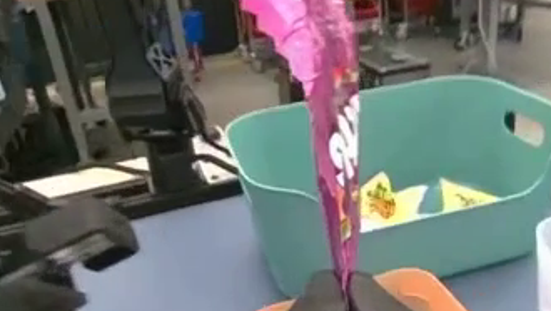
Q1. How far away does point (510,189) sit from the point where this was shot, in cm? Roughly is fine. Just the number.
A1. 52

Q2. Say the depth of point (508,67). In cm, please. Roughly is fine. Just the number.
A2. 363

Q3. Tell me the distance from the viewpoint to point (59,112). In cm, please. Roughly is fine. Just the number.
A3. 289

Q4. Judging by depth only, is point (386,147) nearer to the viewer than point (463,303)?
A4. no

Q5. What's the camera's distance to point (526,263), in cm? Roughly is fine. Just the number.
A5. 45

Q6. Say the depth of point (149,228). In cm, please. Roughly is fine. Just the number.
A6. 58

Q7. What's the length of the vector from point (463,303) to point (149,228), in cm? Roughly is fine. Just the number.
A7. 33

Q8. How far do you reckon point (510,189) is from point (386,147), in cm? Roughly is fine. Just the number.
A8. 13

